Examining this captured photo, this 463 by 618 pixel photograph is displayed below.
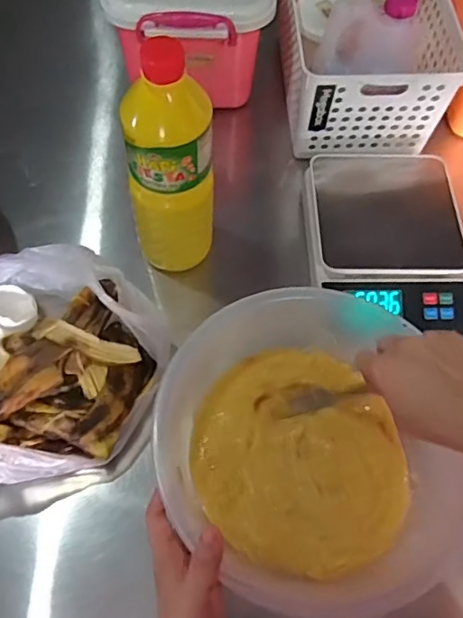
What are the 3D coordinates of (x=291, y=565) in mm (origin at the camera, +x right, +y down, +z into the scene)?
(46, 198, 446)

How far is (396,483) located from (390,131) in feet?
1.285

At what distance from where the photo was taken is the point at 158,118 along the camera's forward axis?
0.443 metres

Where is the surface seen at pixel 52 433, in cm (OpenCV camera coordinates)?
(-15.5, 10.7, 48.6)

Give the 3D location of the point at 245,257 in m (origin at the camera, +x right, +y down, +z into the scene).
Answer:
(0.020, -0.072, 0.788)

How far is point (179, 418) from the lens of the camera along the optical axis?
0.464 meters

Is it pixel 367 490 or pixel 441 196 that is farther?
pixel 441 196

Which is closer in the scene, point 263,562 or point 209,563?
point 209,563

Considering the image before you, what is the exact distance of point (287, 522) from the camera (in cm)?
46.3

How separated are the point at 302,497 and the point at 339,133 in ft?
1.327

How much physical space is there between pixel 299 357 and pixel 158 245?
7.44 inches

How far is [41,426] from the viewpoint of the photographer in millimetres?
486

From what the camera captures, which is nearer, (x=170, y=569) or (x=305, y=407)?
(x=170, y=569)

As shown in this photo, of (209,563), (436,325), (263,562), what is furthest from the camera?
(436,325)

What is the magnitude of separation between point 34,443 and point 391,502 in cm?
31.0

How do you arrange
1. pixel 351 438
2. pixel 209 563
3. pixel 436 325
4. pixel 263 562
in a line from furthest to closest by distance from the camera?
pixel 436 325
pixel 351 438
pixel 263 562
pixel 209 563

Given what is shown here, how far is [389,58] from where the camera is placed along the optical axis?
585mm

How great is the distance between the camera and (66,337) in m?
0.507

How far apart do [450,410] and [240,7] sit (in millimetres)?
447

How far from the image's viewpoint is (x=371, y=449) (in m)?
0.498

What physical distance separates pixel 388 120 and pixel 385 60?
0.232ft

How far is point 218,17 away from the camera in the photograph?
577mm

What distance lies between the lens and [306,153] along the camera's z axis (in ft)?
2.216
